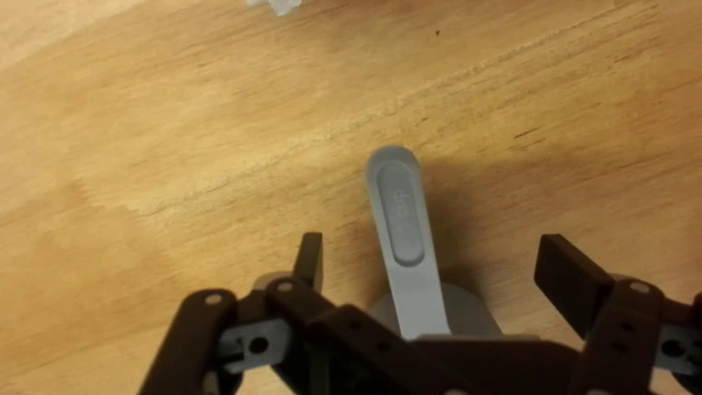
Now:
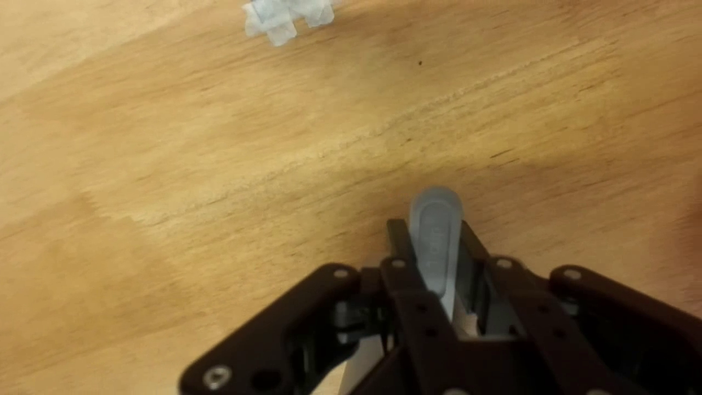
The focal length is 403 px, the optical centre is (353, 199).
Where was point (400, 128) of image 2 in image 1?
[415, 106]
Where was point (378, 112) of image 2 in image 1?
[391, 89]
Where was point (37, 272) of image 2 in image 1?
[28, 266]
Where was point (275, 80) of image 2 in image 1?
[278, 54]
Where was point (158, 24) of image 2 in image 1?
out of view
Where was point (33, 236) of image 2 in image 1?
[23, 228]
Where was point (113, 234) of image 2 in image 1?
[108, 225]
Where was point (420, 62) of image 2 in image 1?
[437, 32]
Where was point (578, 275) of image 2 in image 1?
on the gripper
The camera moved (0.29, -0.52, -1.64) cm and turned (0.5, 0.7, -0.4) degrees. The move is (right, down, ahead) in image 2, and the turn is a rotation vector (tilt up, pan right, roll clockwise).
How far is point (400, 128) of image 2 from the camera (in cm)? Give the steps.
Same point in image 1: (415, 106)
Lens distortion: small
Without the rotation = (415, 106) rotated by (-0.5, -0.7, 0.4) degrees = (410, 110)
Disparity in y = 110 - 128 = -18 px
Pixels from centre = 110 - 199 = -89 px
Depth = (focal length * move down - pixels from centre * move ahead) / disparity = (403 * (-0.52) - (-89) * (-1.64)) / (-18) = (-209.56 - 145.96) / (-18) = -355.52 / (-18) = 19.8 cm
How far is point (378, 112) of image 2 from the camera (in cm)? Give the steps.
Same point in image 1: (391, 89)
Lens distortion: small
Without the rotation = (391, 89) rotated by (-0.5, -0.7, 0.4) degrees = (387, 93)
Disparity in y = 93 - 112 = -19 px
Pixels from centre = 93 - 199 = -106 px
Depth = (focal length * move down - pixels from centre * move ahead) / disparity = (403 * (-0.52) - (-106) * (-1.64)) / (-19) = (-209.56 - 173.84) / (-19) = -383.4 / (-19) = 20.2 cm
